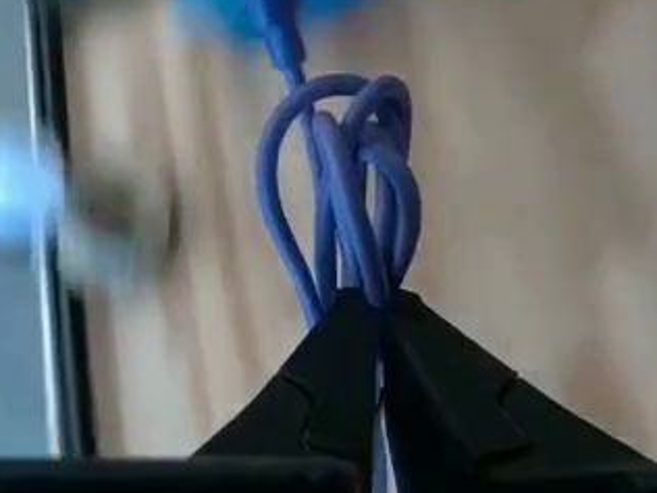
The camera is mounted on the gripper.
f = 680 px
Question: I need the actual distance from the spot at (655, 88) to the spot at (82, 448), not the on-screen one.
Answer: 44.2 cm

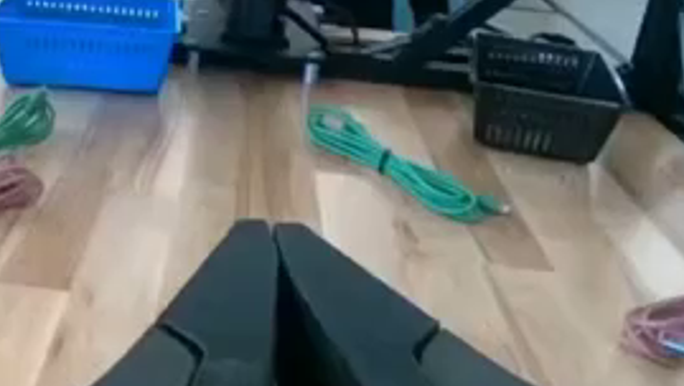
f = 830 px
Question: I need the actual distance from the spot at (291, 59) to the spot at (82, 212), not the on-screen one.
Answer: 32.1 cm

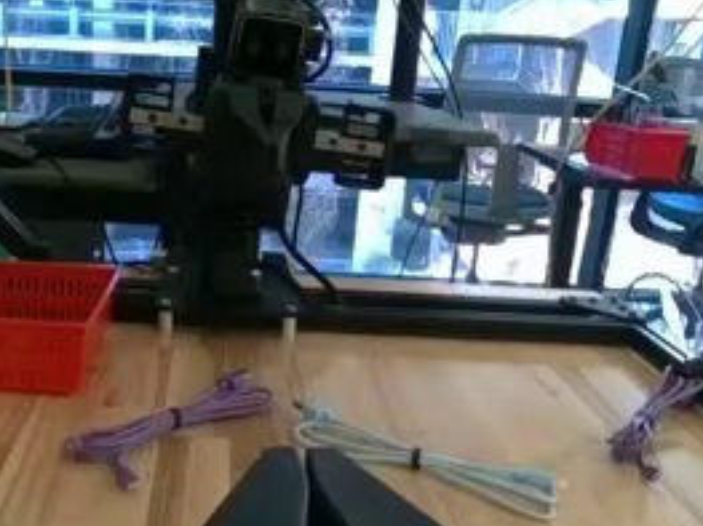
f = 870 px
Question: I need the actual distance from the spot at (102, 172) to the spot at (527, 161), not the on-screen one.
Answer: 234.6 cm

